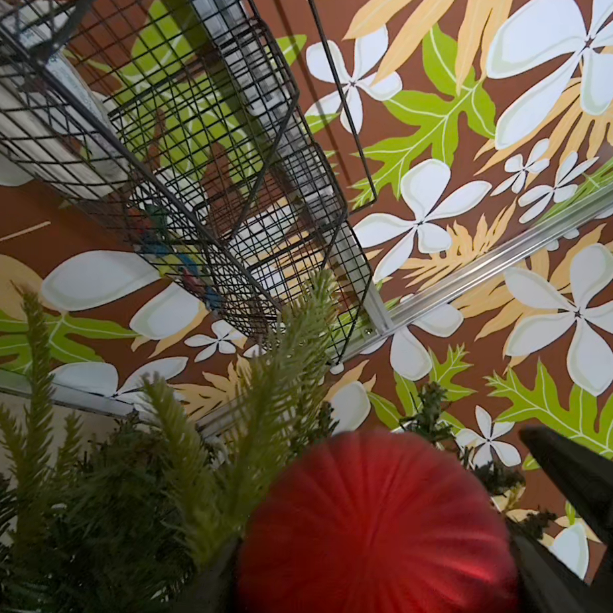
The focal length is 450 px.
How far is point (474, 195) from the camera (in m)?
0.645
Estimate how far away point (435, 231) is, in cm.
68.0
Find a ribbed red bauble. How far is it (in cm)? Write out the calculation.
Pixel: (375, 573)
Opposite edges: (238, 573), (516, 573)
Size in the image = 516 - 238 = 278 px
Actual size ~ 4.7 cm
Distance from the camera = focal length * actual size / size in the image = 450 * 4.7 / 278 = 7.6 cm
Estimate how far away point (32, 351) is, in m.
0.195
